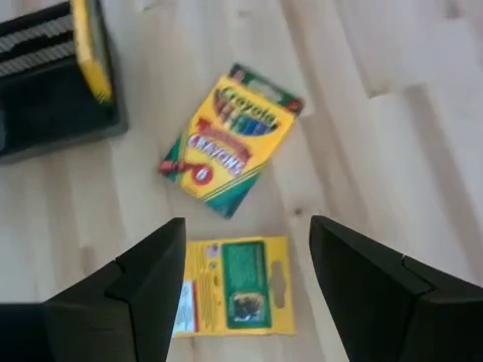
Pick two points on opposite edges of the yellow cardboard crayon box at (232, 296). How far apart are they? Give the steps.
True size ~ 7.0 cm
Edge pixels: (231, 240), (233, 335)
Apparent size = sqrt((233 - 231)**2 + (335 - 240)**2) = 95 px
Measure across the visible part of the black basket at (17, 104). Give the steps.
True size ~ 11.1 cm
Edge pixels: (2, 23), (34, 152)
Apparent size = sqrt((34 - 2)**2 + (152 - 23)**2) = 133 px
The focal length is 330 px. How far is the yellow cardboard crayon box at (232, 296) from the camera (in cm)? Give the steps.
Depth = focal length * true size / apparent size = 330 * 7.0 / 95 = 24.3 cm
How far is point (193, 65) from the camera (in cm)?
29.0
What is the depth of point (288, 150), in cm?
26.5
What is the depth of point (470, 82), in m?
0.250
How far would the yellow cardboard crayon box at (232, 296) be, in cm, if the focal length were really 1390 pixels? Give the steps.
Depth = focal length * true size / apparent size = 1390 * 7.0 / 95 = 102.4 cm
